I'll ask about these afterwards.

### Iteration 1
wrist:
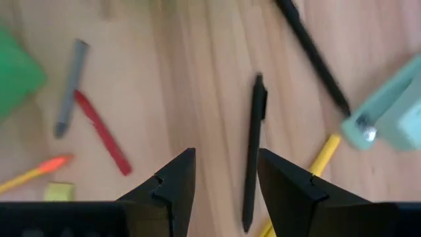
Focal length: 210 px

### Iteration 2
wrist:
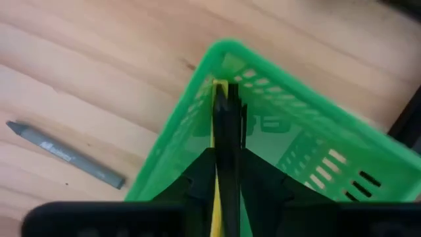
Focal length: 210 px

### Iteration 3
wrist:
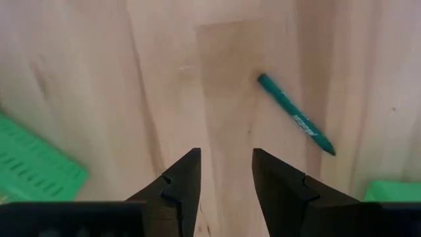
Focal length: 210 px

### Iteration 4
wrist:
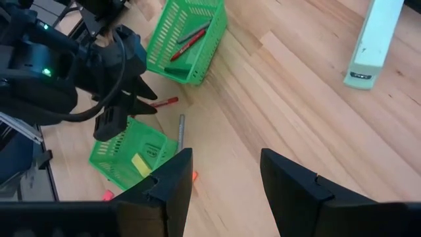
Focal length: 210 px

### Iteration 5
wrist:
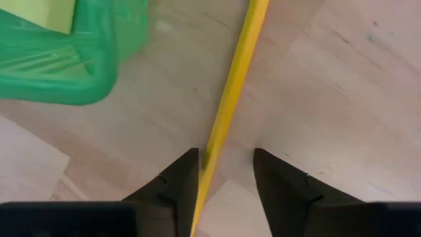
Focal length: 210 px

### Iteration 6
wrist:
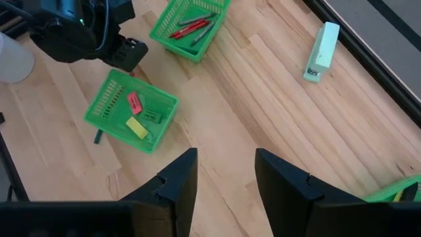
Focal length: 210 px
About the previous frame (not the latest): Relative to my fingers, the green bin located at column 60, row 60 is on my left.
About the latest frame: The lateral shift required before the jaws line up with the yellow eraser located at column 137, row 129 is 15.5 cm to the left.
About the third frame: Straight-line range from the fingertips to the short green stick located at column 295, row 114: 7.9 cm.
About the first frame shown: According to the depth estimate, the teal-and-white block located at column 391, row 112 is 16.1 cm from the camera.
